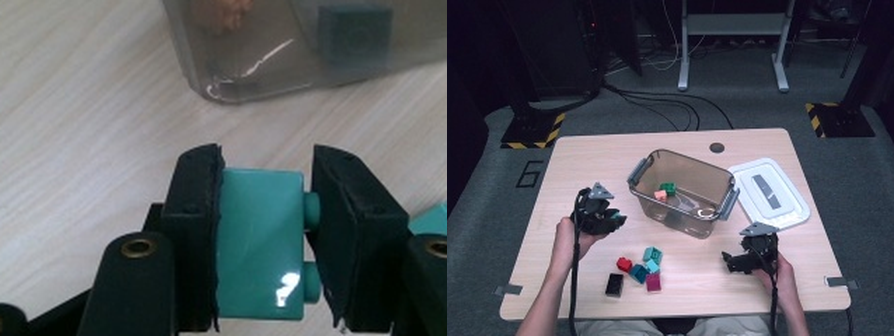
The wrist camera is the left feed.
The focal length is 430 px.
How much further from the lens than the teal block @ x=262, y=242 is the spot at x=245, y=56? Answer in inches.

Taking the teal block @ x=262, y=242 as the reference, the spot at x=245, y=56 is farther away by 3.5 in.

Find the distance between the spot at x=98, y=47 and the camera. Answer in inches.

The distance from the camera to the spot at x=98, y=47 comes out to 9.9 in.

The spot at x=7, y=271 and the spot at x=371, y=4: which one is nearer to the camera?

The spot at x=7, y=271 and the spot at x=371, y=4 differ in depth, and the closer of them is the spot at x=371, y=4.

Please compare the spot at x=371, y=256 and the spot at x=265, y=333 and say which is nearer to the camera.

Looking at the spot at x=371, y=256 and the spot at x=265, y=333, what sits nearer the lens is the spot at x=371, y=256.

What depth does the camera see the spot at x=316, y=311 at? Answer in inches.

From where the picture was taken, the spot at x=316, y=311 is about 7.7 in away.

